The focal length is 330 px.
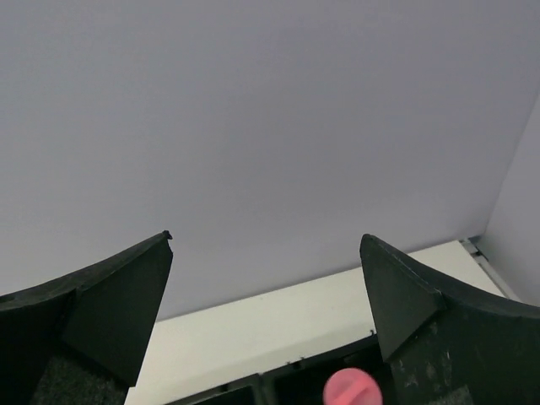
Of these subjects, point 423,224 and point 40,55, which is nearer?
point 40,55

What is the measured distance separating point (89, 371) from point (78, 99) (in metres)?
0.234

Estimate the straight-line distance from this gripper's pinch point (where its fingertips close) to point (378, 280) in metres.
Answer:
0.052

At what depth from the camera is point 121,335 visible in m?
0.104

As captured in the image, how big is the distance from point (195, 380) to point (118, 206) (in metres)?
0.227

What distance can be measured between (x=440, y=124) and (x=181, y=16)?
0.266 m

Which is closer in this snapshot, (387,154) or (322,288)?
(387,154)

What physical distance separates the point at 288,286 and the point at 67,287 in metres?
0.409

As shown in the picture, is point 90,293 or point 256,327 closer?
point 90,293

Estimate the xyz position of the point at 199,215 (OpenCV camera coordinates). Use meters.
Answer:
(-0.084, 0.017, 0.357)

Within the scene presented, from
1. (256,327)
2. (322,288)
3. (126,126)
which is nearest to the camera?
(126,126)

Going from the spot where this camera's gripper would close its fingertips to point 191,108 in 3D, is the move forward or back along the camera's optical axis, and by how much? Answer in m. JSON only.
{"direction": "forward", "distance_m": 0.129}

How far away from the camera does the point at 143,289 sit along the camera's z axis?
0.392ft

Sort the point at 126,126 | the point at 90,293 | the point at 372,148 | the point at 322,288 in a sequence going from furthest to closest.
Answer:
1. the point at 322,288
2. the point at 372,148
3. the point at 126,126
4. the point at 90,293

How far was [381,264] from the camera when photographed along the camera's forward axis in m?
0.120

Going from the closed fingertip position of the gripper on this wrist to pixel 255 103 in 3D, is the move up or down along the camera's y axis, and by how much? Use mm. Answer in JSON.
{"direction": "up", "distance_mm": 103}

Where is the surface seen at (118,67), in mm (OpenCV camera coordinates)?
(-119, -99, 245)

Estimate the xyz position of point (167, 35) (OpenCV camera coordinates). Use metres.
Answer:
(-0.080, -0.119, 0.239)

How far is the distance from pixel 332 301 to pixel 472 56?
0.320 metres

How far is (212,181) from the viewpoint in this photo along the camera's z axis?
1.086 ft

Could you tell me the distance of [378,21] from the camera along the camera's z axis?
26.3 centimetres

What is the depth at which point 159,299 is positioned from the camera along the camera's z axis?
0.136 meters

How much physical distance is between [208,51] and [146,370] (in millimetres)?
380

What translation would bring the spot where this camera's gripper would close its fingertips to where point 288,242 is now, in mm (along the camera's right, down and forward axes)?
(19, 34, 265)

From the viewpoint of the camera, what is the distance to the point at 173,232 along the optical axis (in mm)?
365

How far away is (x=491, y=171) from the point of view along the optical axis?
405 mm

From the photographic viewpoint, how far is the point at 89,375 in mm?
87
